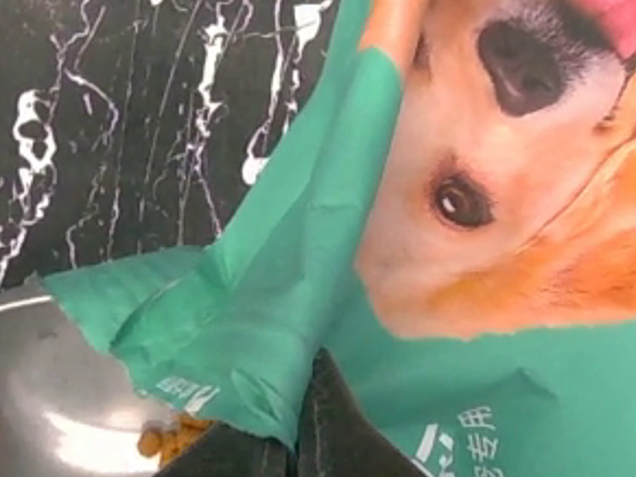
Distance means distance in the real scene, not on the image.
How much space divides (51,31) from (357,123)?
36.4 centimetres

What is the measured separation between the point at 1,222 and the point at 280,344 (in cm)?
39.6

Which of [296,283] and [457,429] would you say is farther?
[457,429]

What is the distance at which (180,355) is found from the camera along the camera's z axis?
117 mm

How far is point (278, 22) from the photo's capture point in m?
0.425

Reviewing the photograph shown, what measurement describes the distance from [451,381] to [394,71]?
0.060 metres

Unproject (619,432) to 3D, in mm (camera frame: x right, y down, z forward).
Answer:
(58, 37, 165)

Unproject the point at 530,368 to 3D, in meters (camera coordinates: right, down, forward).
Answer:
(0.040, 0.025, 0.162)

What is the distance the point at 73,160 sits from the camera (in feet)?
1.495

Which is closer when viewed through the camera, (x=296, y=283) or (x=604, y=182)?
(x=296, y=283)

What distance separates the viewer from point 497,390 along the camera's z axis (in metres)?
0.162

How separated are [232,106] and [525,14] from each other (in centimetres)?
28.6

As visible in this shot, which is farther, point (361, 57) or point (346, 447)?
point (361, 57)

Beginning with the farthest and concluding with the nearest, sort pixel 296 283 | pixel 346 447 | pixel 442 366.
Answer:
pixel 442 366
pixel 296 283
pixel 346 447

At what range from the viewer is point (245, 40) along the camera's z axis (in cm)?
42.9

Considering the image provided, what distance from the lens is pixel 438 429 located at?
162mm

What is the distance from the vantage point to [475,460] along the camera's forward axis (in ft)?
0.534

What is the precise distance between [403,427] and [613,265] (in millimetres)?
50

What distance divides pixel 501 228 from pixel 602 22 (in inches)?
1.70

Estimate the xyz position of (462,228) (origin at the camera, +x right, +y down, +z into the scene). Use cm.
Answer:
(2.7, -0.2, 16.0)

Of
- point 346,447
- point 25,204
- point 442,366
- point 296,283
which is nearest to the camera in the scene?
point 346,447

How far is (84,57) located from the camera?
1.472 ft

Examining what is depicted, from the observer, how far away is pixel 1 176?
1.529 ft
